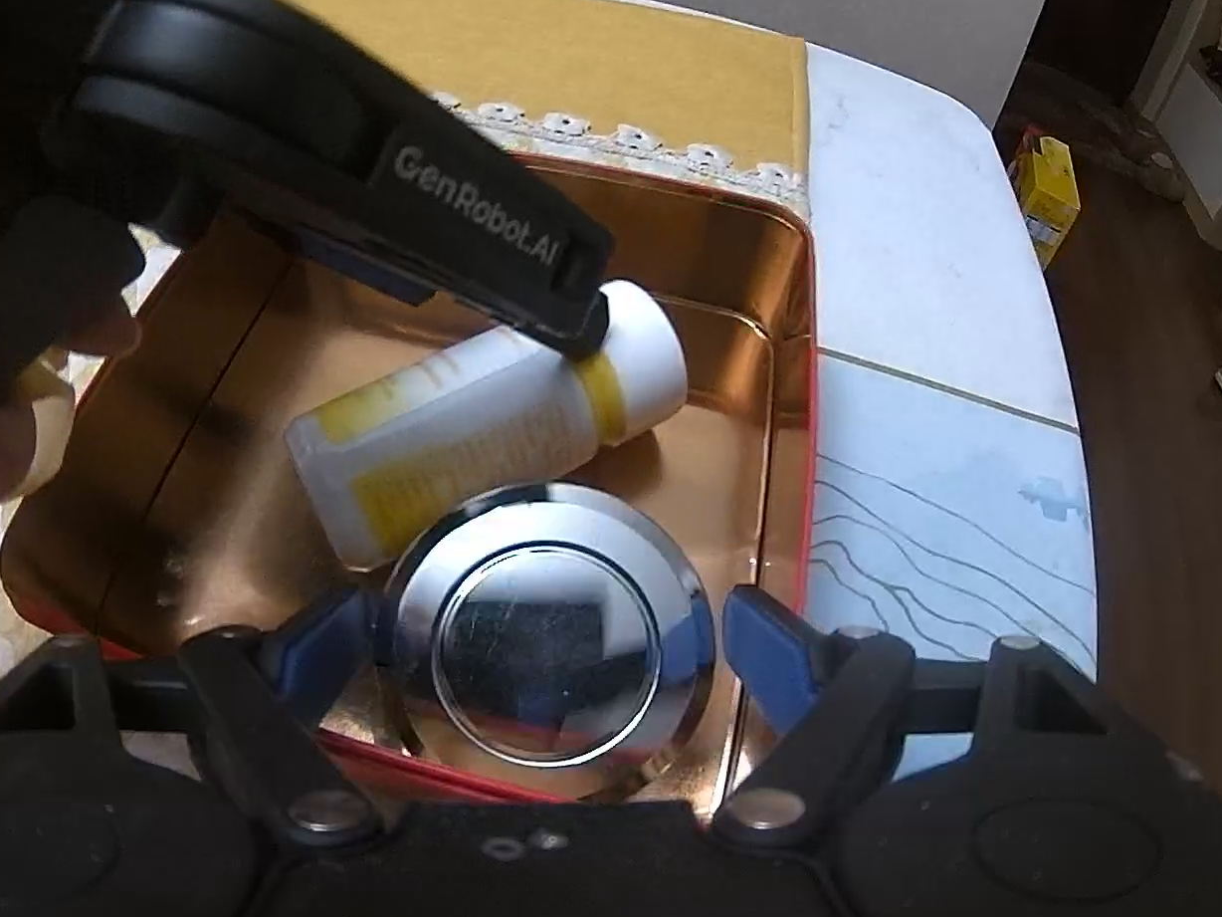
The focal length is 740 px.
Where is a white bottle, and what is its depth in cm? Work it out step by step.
Pixel: (491, 411)
Opposite edges: (313, 504), (672, 326)
Size in pixels = √((672 − 313)² + (504 − 326)²) = 401 px
Actual size ≈ 10.9 cm
Depth = focal length × actual size / size in pixels = 740 × 10.9 / 401 = 20.1 cm
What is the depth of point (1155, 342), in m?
1.36
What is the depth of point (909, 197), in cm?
33.4
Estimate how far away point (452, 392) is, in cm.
19.0
